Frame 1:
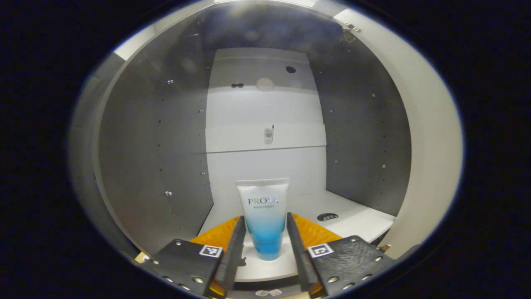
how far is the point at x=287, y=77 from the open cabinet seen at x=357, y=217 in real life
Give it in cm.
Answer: Around 19.0 centimetres, point to point.
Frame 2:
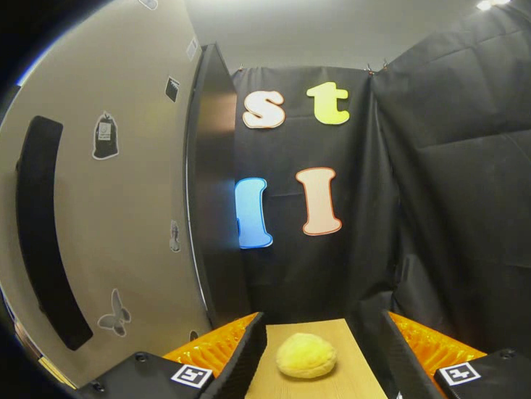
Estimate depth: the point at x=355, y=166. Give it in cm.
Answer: Looks like 95.6 centimetres.
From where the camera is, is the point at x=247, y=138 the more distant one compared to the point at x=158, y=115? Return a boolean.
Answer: true
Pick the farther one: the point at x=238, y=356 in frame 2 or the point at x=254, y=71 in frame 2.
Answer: The point at x=254, y=71 in frame 2, by depth.
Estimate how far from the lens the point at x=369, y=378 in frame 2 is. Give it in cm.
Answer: 35.2 centimetres.
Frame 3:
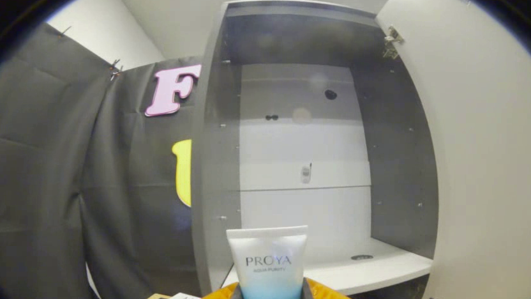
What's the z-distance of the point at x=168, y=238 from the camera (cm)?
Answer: Estimated at 25.8 centimetres.
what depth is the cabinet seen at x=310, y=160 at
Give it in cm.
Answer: About 20.4 centimetres.
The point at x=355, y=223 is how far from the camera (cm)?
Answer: Somewhere near 18.6 centimetres.
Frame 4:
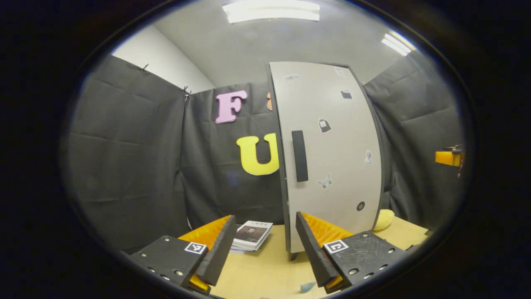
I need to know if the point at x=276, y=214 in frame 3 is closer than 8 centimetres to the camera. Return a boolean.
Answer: false
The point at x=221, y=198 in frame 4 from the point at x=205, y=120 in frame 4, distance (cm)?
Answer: Around 41.3 centimetres, point to point.
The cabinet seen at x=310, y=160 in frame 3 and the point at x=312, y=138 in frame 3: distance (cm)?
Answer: Around 2.6 centimetres, point to point.
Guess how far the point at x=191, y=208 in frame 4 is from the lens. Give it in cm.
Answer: 53.7 centimetres.
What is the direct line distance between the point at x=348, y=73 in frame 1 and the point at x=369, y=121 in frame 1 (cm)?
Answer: Around 6.1 centimetres, point to point.
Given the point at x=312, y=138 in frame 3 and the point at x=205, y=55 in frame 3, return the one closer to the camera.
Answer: The nearer one is the point at x=205, y=55 in frame 3.
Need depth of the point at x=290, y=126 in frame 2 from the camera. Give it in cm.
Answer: Approximately 98.3 centimetres.
